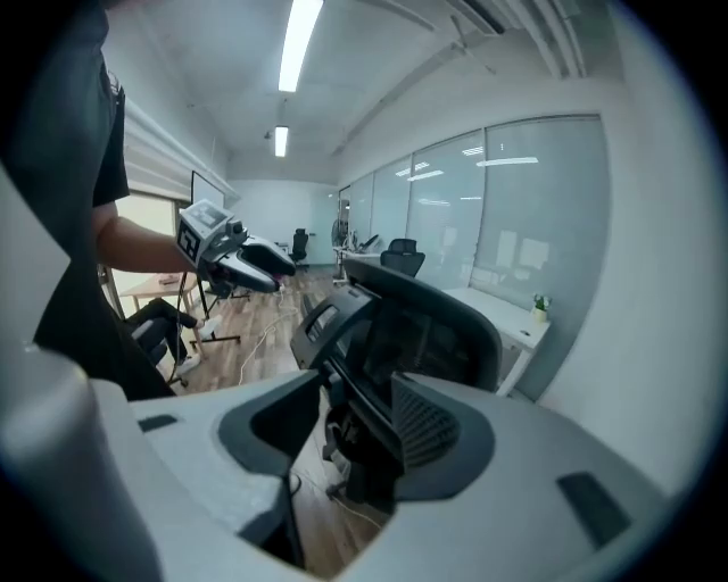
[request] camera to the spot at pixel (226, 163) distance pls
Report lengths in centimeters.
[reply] 287 cm or so.
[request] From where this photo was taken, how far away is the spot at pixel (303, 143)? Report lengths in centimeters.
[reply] Looks like 314 cm.
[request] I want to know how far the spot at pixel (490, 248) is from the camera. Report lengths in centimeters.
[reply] The camera is 133 cm from the spot at pixel (490, 248).
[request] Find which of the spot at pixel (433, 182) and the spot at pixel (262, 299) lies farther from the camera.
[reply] The spot at pixel (262, 299) is more distant.
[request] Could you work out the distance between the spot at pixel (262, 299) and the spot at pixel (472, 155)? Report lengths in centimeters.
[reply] ~333 cm
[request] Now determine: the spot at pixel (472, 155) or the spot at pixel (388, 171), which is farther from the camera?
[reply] My answer is the spot at pixel (388, 171).
